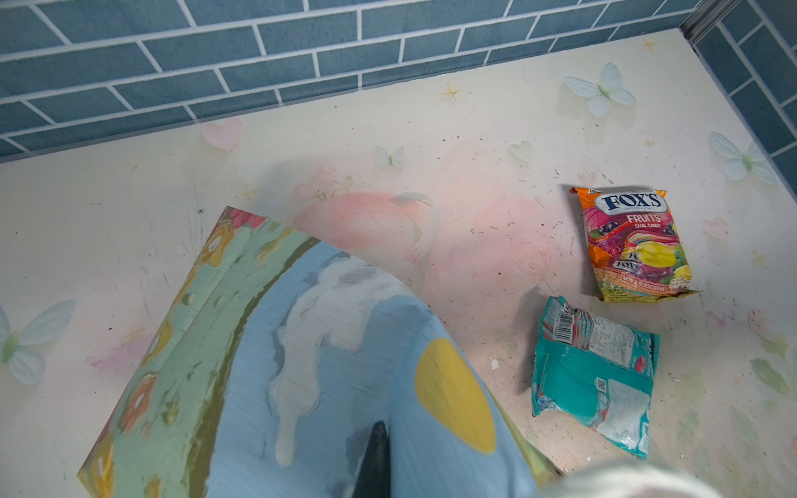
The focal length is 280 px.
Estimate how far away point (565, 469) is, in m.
0.314
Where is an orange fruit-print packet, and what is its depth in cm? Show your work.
Location: (634, 241)
Edges: (587, 251), (676, 229)
Span in the image = √((676 − 587)² + (251 − 229)²) = 92 px
True span ≈ 11.2 cm
Depth = focal length × true span / span in the image = 280 × 11.2 / 92 = 34.1 cm
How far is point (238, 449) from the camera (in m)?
0.113
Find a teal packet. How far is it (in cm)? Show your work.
Location: (577, 387)
Edges: (535, 351), (651, 397)
Span in the image = √((651 − 535)² + (397 − 351)²) = 125 px
True span ≈ 13.8 cm
Depth = focal length × true span / span in the image = 280 × 13.8 / 125 = 30.9 cm
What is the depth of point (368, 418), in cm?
9.7
